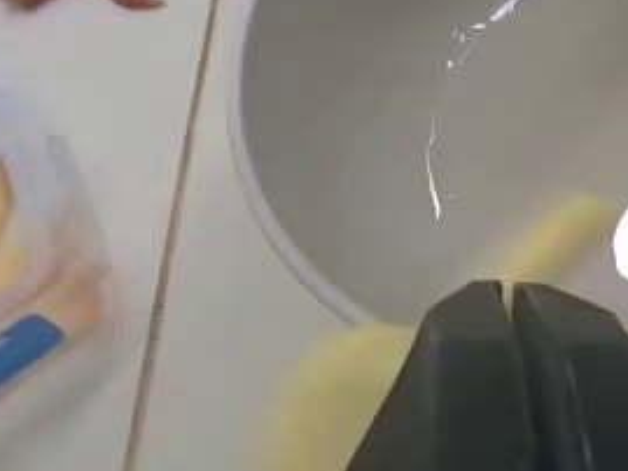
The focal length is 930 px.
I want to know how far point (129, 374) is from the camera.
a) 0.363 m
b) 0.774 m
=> a
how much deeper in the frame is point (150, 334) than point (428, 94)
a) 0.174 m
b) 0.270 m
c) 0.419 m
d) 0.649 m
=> a
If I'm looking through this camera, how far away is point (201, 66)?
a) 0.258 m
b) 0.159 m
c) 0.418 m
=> c
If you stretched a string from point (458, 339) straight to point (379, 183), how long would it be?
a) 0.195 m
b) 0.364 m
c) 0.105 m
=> c
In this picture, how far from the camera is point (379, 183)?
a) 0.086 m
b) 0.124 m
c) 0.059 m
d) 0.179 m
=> d
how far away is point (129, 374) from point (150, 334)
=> 0.017 m
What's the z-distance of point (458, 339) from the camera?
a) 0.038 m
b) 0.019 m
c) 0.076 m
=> c
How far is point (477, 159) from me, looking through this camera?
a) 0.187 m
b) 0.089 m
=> a
